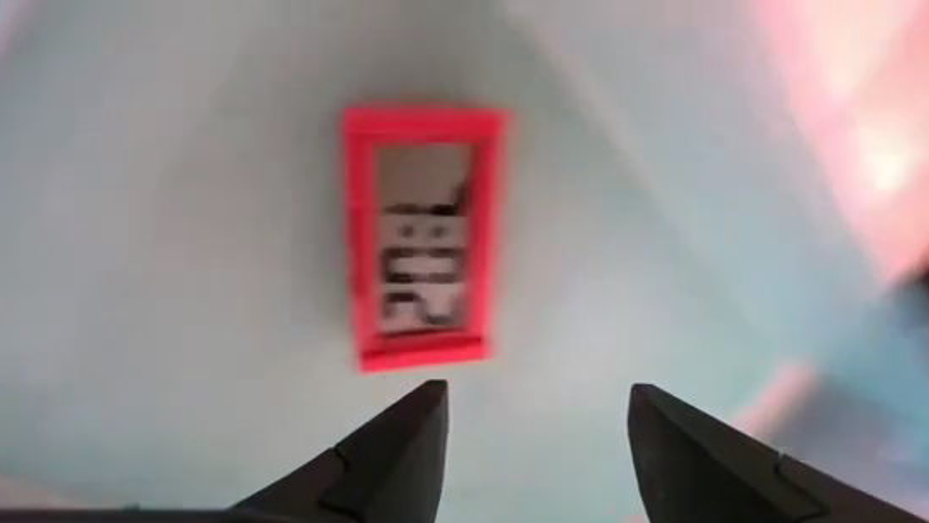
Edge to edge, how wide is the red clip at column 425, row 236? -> 3.4 cm.
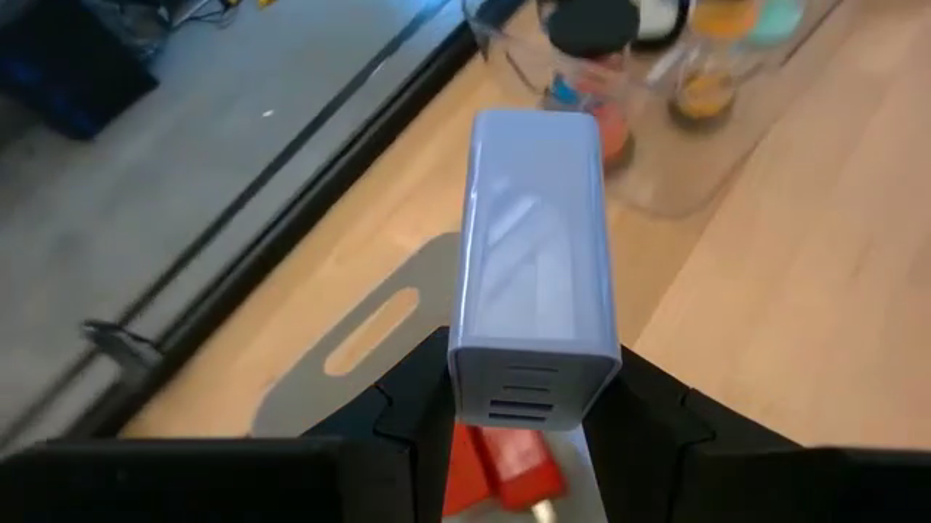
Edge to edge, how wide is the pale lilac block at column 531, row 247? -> 2.6 cm.
